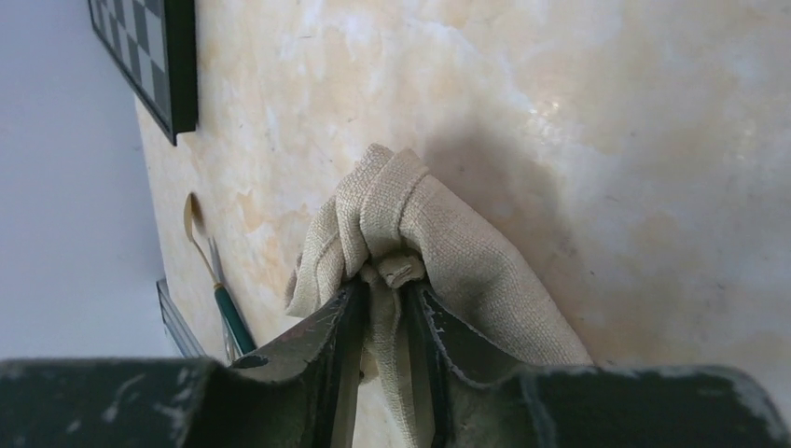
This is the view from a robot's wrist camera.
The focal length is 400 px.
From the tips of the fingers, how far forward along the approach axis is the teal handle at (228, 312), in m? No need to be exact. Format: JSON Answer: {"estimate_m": 0.08}
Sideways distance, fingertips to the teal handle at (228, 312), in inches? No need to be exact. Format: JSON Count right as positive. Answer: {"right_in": -5}
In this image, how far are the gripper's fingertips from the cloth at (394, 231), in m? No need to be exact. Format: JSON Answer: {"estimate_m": 0.04}
